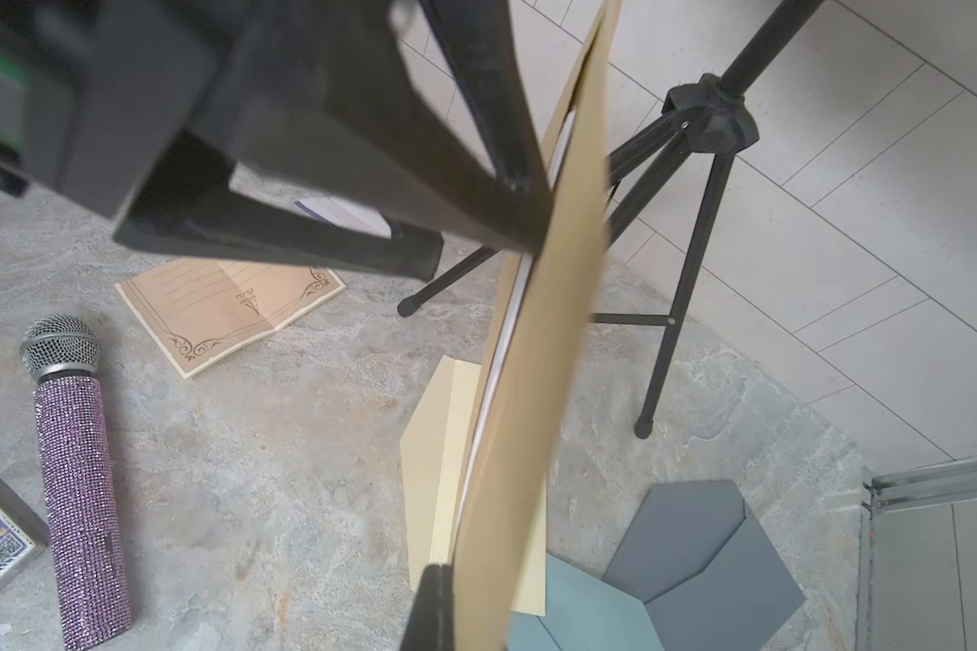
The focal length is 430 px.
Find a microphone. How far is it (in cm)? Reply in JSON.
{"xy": [61, 352], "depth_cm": 34.6}
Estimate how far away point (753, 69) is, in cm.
28.5
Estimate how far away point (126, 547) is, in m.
0.34
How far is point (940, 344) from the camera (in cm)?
49.0
